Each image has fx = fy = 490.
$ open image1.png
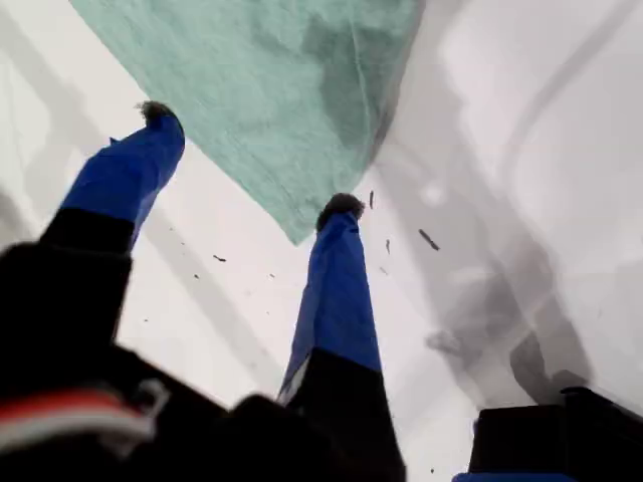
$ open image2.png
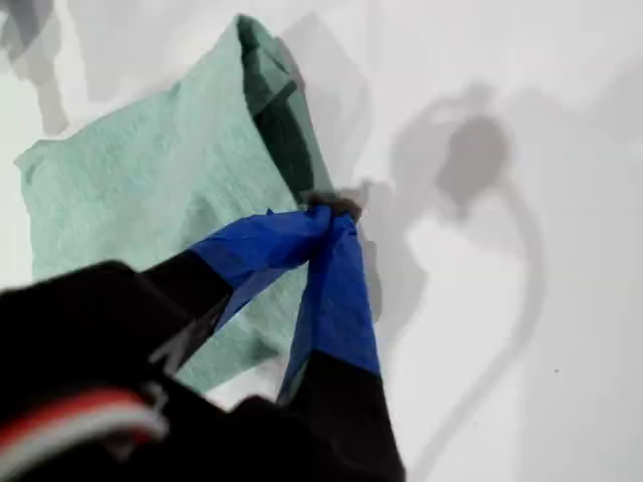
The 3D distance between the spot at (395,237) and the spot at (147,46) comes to 7.7 inches.
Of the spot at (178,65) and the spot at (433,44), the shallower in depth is the spot at (433,44).
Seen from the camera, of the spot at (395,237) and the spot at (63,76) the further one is the spot at (63,76).
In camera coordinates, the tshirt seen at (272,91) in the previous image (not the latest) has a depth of 11.1 inches.
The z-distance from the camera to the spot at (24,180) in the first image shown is 16.1 inches.
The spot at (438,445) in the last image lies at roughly 9.8 inches from the camera.
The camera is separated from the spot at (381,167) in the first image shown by 10.9 inches.
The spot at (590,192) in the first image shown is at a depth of 9.3 inches.
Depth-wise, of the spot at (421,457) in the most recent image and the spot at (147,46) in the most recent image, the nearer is the spot at (421,457) in the most recent image.
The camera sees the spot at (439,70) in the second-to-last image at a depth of 9.7 inches.
